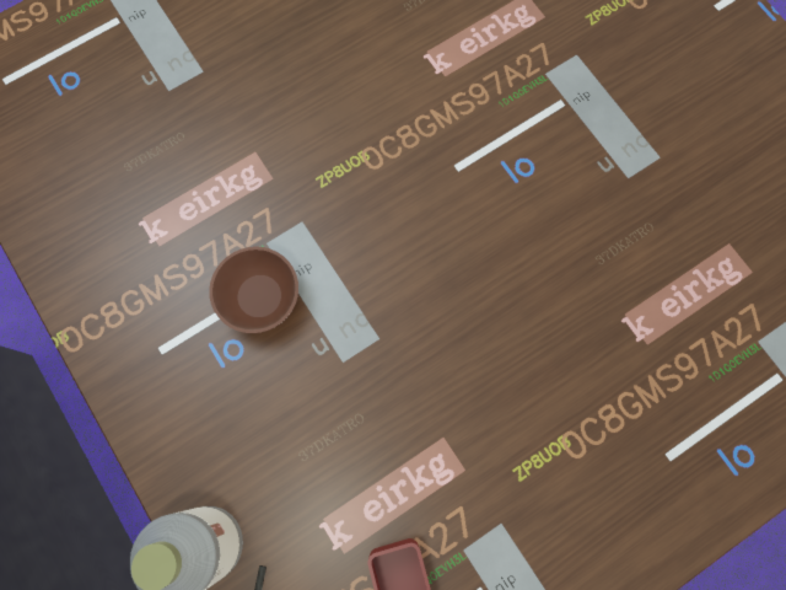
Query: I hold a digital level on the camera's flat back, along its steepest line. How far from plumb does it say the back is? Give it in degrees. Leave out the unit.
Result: 76
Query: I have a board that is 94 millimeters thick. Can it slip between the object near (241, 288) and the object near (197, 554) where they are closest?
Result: yep
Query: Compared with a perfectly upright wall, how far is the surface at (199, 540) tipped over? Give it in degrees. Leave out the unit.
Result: 34
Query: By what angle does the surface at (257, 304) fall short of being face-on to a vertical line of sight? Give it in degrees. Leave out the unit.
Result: 0
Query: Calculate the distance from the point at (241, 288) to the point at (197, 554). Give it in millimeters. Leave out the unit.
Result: 245
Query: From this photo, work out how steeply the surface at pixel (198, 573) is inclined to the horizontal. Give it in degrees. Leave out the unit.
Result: 55
